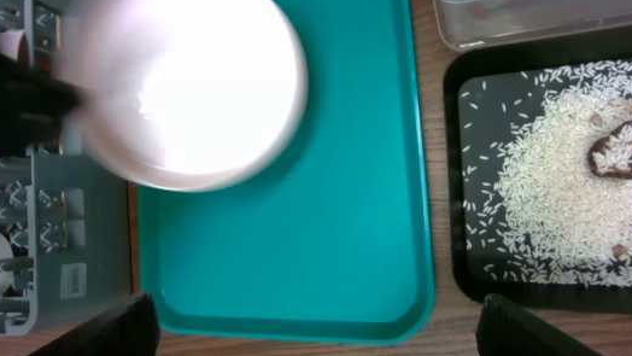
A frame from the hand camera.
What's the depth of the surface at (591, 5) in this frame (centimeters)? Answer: Around 24.9 cm.
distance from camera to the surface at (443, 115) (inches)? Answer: Depth: 13.0 in.
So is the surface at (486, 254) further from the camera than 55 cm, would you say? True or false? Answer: false
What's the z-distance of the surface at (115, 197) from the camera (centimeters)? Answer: It's roughly 43.6 cm from the lens.
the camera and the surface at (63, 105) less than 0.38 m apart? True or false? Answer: true
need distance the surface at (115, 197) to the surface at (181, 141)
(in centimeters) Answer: Looks like 15.0 cm.
